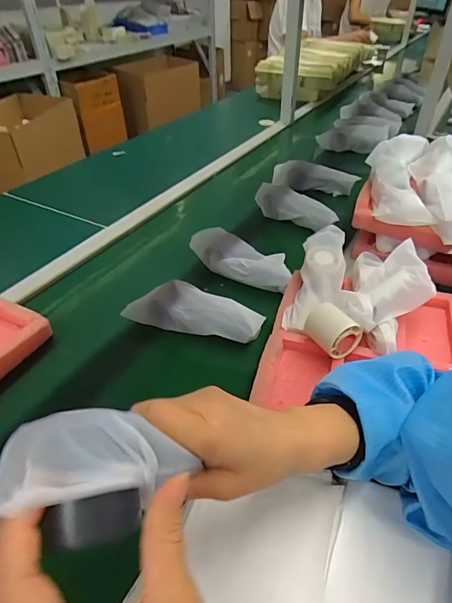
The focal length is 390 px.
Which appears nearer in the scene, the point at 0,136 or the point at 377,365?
the point at 377,365

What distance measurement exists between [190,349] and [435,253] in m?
0.44

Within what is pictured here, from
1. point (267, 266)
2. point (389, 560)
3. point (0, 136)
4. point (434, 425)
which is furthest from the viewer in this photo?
point (0, 136)

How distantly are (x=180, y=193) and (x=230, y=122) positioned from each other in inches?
21.97

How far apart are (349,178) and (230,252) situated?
0.42m

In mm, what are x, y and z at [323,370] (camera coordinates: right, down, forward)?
(132, 93, 503)

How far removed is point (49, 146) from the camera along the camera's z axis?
2.20 meters

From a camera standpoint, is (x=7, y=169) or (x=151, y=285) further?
(x=7, y=169)

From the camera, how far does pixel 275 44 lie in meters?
2.12

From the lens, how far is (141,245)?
2.827 ft

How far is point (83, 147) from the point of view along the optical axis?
2332mm

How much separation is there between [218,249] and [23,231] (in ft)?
1.49

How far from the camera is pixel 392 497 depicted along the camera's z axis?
1.140 feet

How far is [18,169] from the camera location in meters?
1.92

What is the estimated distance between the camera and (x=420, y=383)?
0.34 m

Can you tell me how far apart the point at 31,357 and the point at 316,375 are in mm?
383

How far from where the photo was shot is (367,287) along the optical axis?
529mm

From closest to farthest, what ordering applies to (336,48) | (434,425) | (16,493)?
(16,493), (434,425), (336,48)

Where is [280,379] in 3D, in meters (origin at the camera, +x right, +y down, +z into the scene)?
(0.071, 0.101, 0.489)

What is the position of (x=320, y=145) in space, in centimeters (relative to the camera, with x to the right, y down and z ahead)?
(26.9, -43.2, 111.2)

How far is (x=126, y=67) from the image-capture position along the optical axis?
2303 millimetres

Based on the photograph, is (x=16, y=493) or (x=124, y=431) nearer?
(x=16, y=493)

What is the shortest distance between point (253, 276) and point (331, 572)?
0.43m
